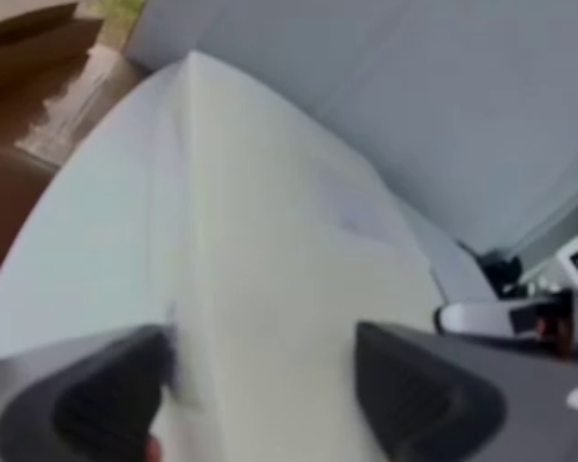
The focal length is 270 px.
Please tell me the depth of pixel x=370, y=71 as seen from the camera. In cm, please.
45.2 cm

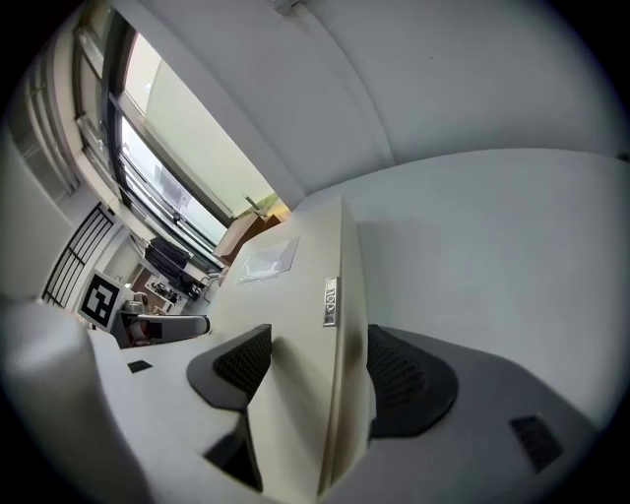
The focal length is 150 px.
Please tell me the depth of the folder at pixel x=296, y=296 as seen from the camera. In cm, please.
11.3 cm

